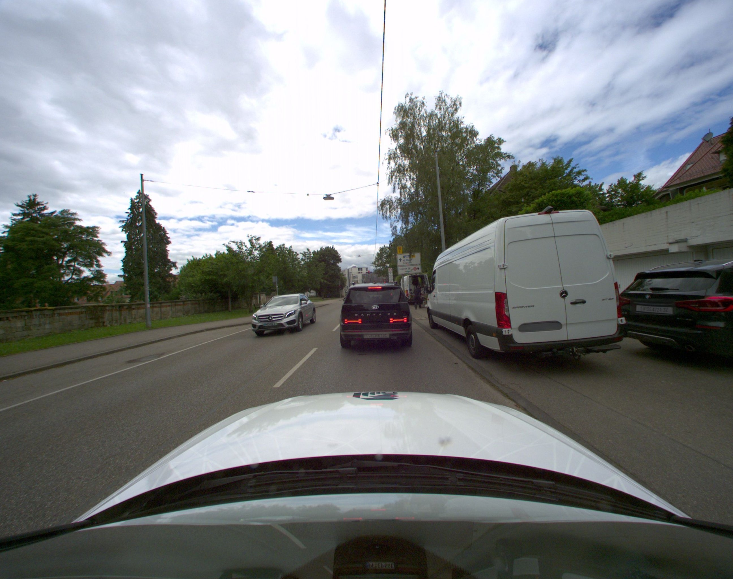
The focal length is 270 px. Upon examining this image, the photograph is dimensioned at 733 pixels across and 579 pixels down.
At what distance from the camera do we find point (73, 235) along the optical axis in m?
36.8

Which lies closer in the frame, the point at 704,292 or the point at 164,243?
the point at 704,292

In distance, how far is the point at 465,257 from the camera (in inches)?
233

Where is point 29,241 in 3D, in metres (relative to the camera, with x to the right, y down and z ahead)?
(-40.78, -5.46, 32.69)

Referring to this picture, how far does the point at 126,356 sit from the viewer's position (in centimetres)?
842

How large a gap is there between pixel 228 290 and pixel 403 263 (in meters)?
16.7

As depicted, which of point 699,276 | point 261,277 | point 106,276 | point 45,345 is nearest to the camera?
point 699,276

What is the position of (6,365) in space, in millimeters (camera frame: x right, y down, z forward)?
(-9860, 2074, 7406)

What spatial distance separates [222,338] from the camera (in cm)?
1094

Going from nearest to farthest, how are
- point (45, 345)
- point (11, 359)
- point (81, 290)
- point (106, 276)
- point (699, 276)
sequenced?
point (699, 276) < point (11, 359) < point (45, 345) < point (81, 290) < point (106, 276)

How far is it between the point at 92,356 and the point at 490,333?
1131 centimetres

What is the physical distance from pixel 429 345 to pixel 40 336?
17.3 m

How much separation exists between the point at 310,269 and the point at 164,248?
2765 centimetres

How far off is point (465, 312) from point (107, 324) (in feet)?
65.3

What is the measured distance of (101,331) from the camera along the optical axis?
551 inches

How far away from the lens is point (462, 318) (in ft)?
20.8

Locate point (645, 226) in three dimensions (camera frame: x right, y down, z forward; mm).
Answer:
(9252, -2068, 9278)

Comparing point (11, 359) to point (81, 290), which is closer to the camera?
point (11, 359)

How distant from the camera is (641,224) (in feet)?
30.8

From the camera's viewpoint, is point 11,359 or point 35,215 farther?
point 35,215

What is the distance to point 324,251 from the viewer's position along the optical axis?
198ft

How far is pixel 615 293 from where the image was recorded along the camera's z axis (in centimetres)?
439

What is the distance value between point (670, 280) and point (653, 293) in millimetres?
1281
